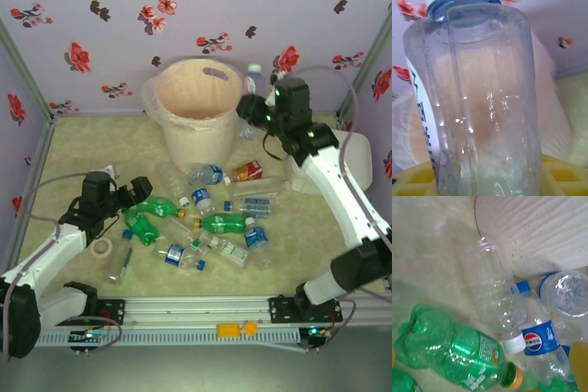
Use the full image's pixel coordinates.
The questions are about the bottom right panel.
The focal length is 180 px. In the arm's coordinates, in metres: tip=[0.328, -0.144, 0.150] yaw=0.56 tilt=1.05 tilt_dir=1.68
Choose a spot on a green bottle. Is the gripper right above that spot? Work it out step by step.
Green bottle: pixel (456, 351)
Spot straight below the gripper: (424, 344)
Gap right in the image ≈ 0.031 m
Gap up in the image ≈ -0.005 m
Image right, in the arm's axes = (cos(yaw), sin(yaw)) = (cos(0.56), sin(0.56)) = (0.847, 0.531)
Image up, in the arm's axes = (-sin(yaw), cos(yaw)) = (-0.531, 0.847)
Move = gap right × image right + gap up × image up = 0.031 × (0.847, 0.531) + (-0.005) × (-0.531, 0.847) = (0.029, 0.012) m
Target = tip + move = (0.328, -0.144) + (0.029, 0.012) = (0.357, -0.132) m
Length of the move = √(0.029² + 0.012²) = 0.031 m
Lined up (within 0.02 m)? 0.031 ≥ 0.02, so no
